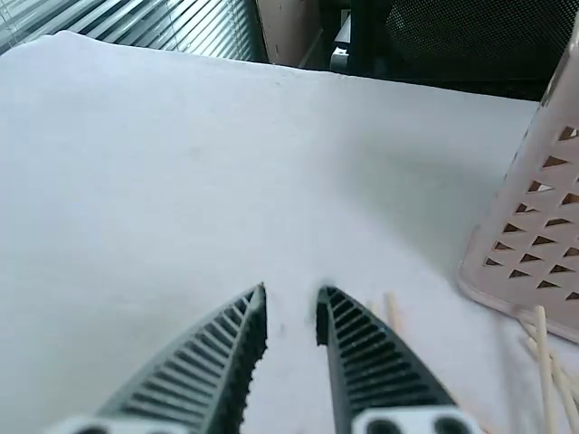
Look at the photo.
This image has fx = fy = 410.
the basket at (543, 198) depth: 20.3 centimetres
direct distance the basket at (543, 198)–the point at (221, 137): 27.0 centimetres
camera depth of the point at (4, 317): 27.5 centimetres
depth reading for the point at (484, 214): 31.2 centimetres
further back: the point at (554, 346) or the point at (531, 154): the point at (554, 346)
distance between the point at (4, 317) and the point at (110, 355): 8.5 centimetres
